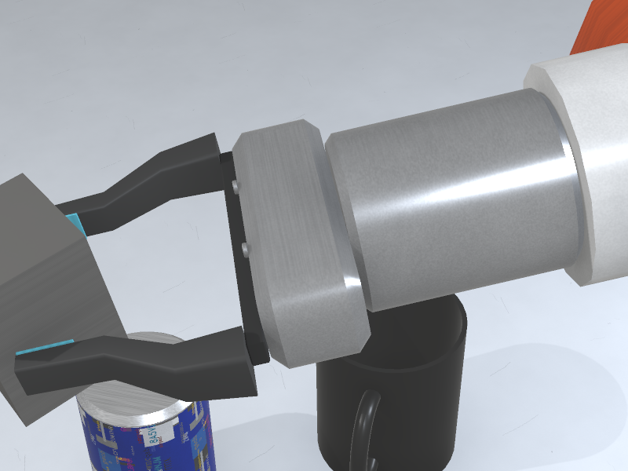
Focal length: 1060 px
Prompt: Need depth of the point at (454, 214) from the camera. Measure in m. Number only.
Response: 0.339

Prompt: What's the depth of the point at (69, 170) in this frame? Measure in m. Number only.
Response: 0.950

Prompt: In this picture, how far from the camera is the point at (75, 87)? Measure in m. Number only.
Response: 1.062

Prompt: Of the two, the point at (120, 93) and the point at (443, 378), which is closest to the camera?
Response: point at (443, 378)

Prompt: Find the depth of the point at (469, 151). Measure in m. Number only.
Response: 0.342

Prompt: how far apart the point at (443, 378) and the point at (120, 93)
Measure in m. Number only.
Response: 0.555

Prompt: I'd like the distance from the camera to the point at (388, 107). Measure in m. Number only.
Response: 1.025

